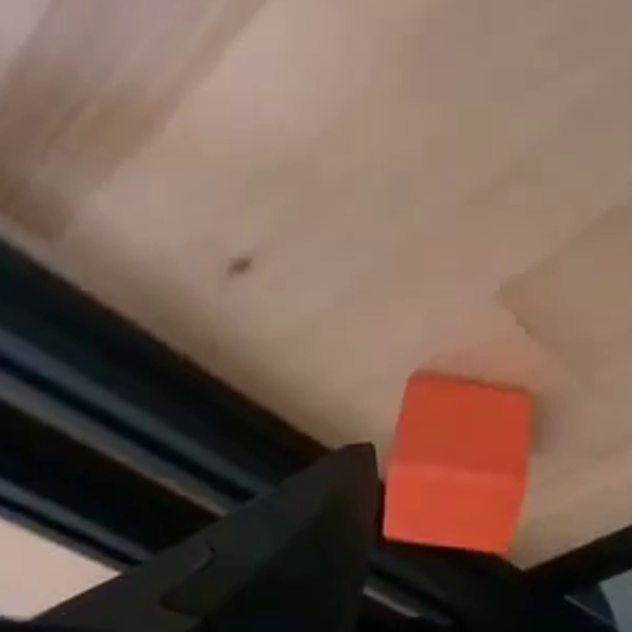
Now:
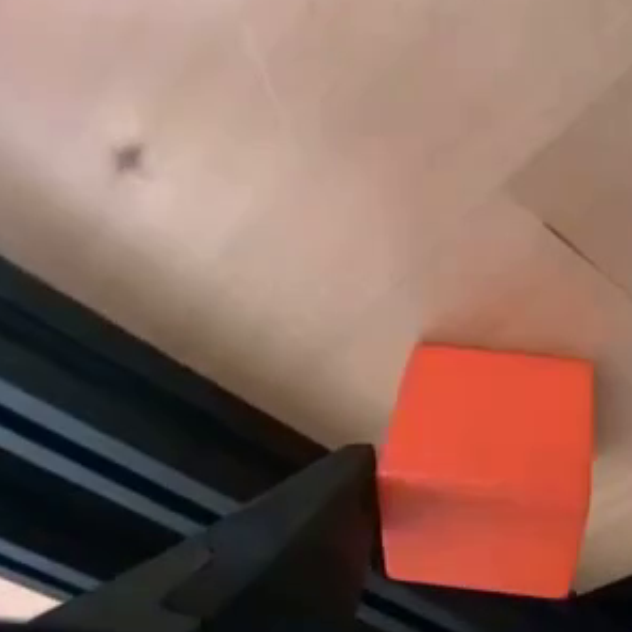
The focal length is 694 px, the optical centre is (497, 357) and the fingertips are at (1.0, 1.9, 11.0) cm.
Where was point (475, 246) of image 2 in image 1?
[469, 329]
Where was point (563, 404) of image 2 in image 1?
[514, 427]
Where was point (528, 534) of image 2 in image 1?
[488, 512]
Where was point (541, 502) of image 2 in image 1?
[498, 491]
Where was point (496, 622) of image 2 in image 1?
[457, 585]
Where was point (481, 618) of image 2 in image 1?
[447, 582]
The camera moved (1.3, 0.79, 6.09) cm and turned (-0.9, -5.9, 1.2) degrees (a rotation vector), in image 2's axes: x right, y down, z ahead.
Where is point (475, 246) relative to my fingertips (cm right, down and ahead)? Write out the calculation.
In image 1: (469, 329)
Lens distortion: small
With the camera's turn undone = (469, 329) rotated by (0.9, 5.9, -1.2) degrees = (540, 318)
Parallax in y = 318 - 246 = 72 px
Pixels from centre = 318 - 357 = -39 px
Depth = (focal length * move down - pixels from centre * move ahead) / parallax = (694 * 0.79 - (-39) * 6.09) / 72 = (548.26 - (-237.51)) / 72 = 785.77 / 72 = 10.9 cm
Right of the camera = (x - centre x) * depth / focal length = (475 - 497) * 10.9 / 694 = -0.3 cm
Down from the camera = (y - centre y) * depth / focal length = (246 - 357) * 10.9 / 694 = -1.7 cm
Offset = (right, down, depth) - fingertips = (-0.3, -1.7, 10.9) - (1.0, 1.9, 11.0) = (-1.3, -3.6, -0.1) cm
Would the fingertips close on that exact spot? no
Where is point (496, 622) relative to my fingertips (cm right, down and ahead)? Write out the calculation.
In image 1: (457, 585)
Lens distortion: small
With the camera's turn undone = (457, 585) rotated by (0.9, 5.9, -1.2) degrees = (533, 573)
Parallax in y = 573 - 622 = -49 px
Pixels from centre = 573 - 357 = 216 px
Depth = (focal length * move down - pixels from centre * move ahead) / parallax = (694 * 0.79 - 216 * 6.09) / (-49) = (548.26 - 1315.44) / (-49) = -767.18 / (-49) = 15.7 cm
Right of the camera = (x - centre x) * depth / focal length = (496 - 497) * 15.7 / 694 = 0.0 cm
Down from the camera = (y - centre y) * depth / focal length = (622 - 357) * 15.7 / 694 = 6.0 cm
Offset = (right, down, depth) - fingertips = (0.0, 6.0, 15.7) - (1.0, 1.9, 11.0) = (-1.0, 4.1, 4.7) cm
Would the fingertips close on that exact spot? no
